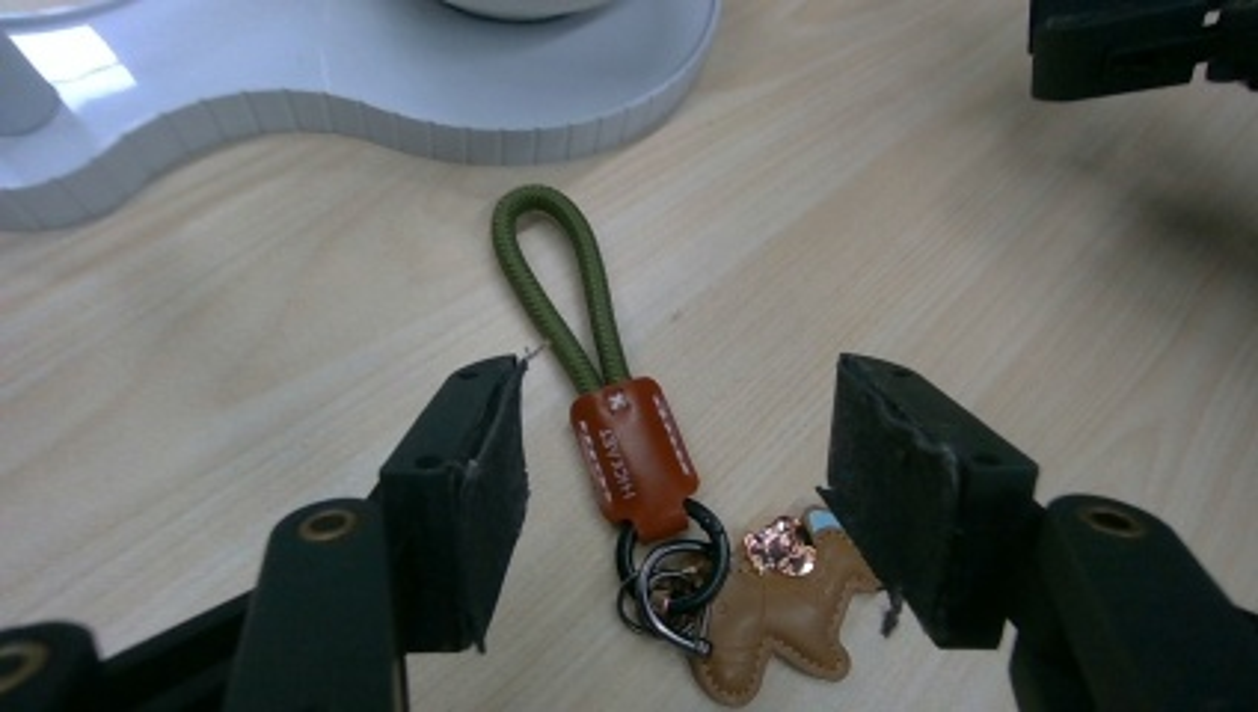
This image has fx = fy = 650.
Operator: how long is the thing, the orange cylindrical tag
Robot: 39 mm
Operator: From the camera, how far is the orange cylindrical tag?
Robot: 159 mm
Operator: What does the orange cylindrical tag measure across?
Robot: 24 mm
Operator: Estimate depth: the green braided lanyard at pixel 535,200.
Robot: 193 mm
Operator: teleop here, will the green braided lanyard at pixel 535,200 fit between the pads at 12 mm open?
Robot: no
